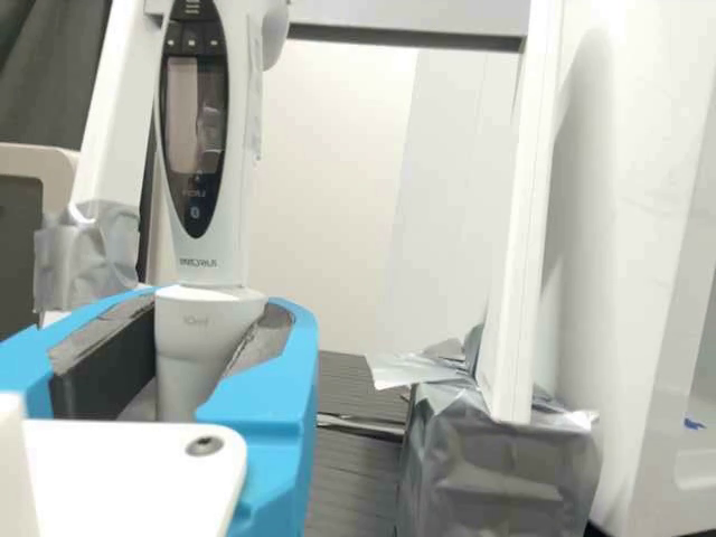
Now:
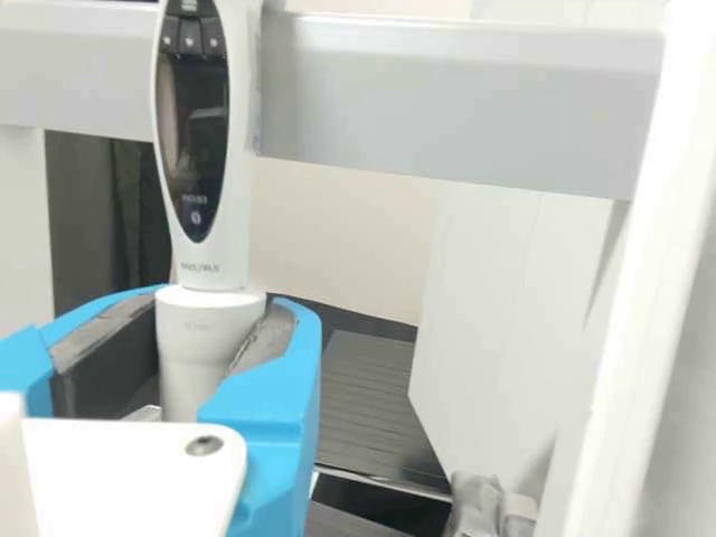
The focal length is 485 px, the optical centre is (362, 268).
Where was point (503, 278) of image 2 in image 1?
[453, 199]
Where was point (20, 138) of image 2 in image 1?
[151, 29]
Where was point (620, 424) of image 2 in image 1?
[534, 139]
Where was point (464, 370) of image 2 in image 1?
[425, 291]
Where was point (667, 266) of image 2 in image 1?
[547, 57]
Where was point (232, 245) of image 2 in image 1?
moved
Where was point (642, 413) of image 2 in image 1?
[545, 132]
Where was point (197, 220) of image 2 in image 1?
moved
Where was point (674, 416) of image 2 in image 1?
[568, 203]
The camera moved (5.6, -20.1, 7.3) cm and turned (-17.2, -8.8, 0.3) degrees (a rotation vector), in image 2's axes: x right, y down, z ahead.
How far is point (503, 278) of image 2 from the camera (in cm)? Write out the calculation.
Same point in image 1: (453, 199)
Lens distortion: small
With the camera's turn undone = (453, 199) rotated by (17.2, 8.8, -0.3) degrees = (546, 31)
Disparity in y = 31 - 278 = -247 px
Pixels from centre = 31 - 268 = -237 px
Depth = (focal length × move down - pixels from centre × move ahead) / disparity = (485 × (-20.1) - (-237) × 7.3) / (-247) = (-9748.5 - (-1730.1)) / (-247) = -8018.4 / (-247) = 32.5 cm
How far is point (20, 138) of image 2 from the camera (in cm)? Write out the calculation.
Same point in image 1: (151, 29)
Lens distortion: small
With the camera's turn undone = (151, 29) rotated by (17.2, 8.8, -0.3) degrees = (197, -166)
Disparity in y = -166 - 138 = -304 px
Pixels from centre = -166 - 268 = -434 px
Depth = (focal length × move down - pixels from centre × move ahead) / disparity = (485 × (-20.1) - (-434) × 7.3) / (-304) = (-9748.5 - (-3168.2)) / (-304) = -6580.3 / (-304) = 21.6 cm
